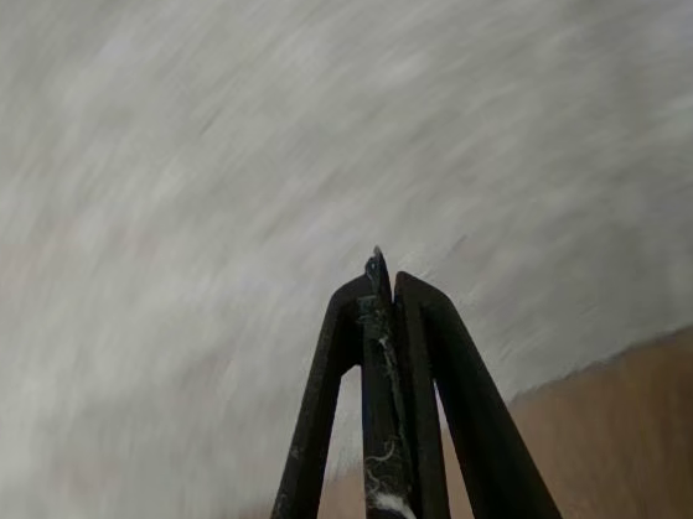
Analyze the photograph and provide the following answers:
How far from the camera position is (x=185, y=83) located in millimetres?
448

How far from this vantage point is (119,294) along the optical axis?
490 mm

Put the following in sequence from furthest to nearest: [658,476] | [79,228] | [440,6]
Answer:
[658,476] > [79,228] > [440,6]

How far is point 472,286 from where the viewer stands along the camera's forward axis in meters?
0.485

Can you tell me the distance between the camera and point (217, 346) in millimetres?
501

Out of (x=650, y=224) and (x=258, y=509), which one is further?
(x=258, y=509)

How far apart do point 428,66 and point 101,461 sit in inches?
13.20

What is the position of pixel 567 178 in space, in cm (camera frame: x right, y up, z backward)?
(12.3, 4.4, -46.3)

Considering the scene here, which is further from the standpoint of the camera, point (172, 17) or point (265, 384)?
point (265, 384)

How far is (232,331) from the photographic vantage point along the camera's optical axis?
49.7cm

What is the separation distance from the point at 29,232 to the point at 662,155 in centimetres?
37.0

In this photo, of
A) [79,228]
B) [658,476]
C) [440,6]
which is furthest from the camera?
[658,476]

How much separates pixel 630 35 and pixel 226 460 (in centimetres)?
35.6

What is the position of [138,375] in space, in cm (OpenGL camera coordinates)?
(-13.7, -7.7, -51.0)

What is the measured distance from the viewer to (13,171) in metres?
0.465

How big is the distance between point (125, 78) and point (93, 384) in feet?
0.649

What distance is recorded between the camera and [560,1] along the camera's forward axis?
17.08 inches

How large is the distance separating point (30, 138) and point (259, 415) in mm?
220

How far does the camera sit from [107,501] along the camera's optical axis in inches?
21.44

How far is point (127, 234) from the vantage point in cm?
47.7

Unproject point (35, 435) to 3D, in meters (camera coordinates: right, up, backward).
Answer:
(-0.214, -0.121, -0.527)

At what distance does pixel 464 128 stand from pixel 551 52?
0.059m
